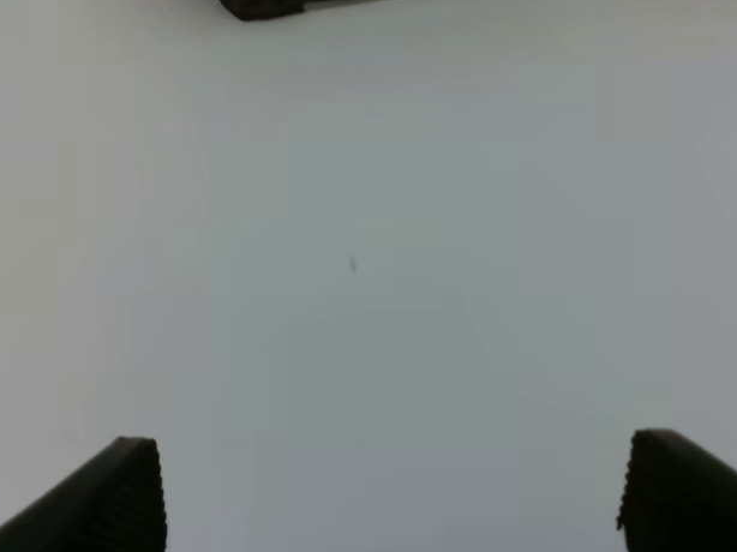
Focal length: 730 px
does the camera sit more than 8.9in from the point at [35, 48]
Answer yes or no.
yes
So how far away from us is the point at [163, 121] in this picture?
It's roughly 46.6cm from the lens.
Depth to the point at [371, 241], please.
It's 42.2cm away.
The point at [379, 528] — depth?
I'd estimate 34.7cm.
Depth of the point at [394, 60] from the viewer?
Close to 48.5cm.
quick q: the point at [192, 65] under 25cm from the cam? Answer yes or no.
no
